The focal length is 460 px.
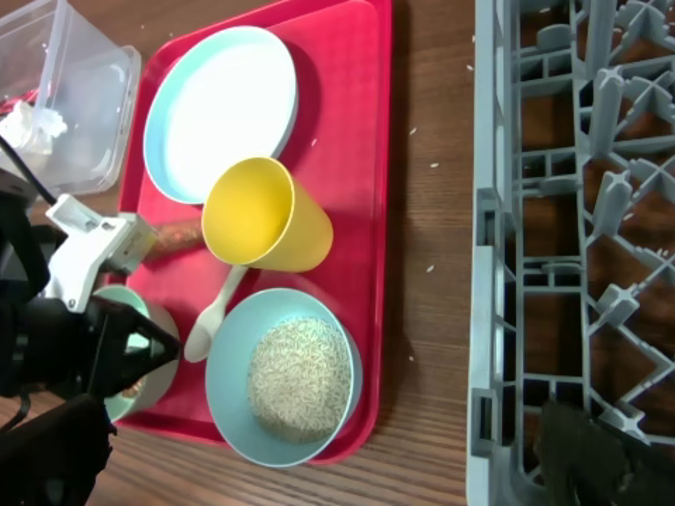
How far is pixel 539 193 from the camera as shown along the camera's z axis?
0.300 m

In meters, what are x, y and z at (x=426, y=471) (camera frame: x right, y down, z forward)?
(0.058, 0.143, 0.300)

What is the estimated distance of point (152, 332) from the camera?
1.111 feet

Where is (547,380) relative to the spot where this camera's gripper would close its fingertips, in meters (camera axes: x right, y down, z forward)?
(0.126, 0.039, 0.173)

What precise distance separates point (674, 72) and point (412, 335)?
22.7 centimetres

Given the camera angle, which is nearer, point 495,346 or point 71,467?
point 71,467

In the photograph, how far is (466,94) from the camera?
1.146ft

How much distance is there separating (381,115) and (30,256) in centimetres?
26.5

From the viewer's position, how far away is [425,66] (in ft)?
1.215

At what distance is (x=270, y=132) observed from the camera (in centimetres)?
41.8

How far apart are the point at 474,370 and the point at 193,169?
34.7 cm

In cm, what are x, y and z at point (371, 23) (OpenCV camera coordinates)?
(3.0, -20.3, 40.1)

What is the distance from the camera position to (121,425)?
413 millimetres

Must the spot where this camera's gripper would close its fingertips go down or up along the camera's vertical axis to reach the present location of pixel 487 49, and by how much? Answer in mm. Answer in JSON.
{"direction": "up", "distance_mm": 141}

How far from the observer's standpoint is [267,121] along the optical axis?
0.422 metres

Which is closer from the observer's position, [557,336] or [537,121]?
[557,336]

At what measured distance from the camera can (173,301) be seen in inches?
16.81

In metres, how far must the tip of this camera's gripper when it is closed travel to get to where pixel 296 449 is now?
0.243

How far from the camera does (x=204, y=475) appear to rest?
0.373 metres

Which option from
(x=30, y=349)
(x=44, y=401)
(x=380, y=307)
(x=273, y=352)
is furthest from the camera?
(x=44, y=401)

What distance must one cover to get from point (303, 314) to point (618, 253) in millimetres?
211

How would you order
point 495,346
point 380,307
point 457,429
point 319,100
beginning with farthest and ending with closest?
point 319,100 → point 380,307 → point 457,429 → point 495,346

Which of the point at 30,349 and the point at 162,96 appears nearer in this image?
the point at 30,349

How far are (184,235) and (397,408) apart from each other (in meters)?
0.239

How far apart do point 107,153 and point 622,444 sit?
0.559 metres

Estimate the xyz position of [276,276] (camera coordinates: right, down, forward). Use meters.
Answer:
(-0.052, 0.019, 0.384)

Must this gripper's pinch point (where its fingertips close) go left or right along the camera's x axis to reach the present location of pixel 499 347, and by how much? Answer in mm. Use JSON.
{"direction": "right", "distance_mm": 85}
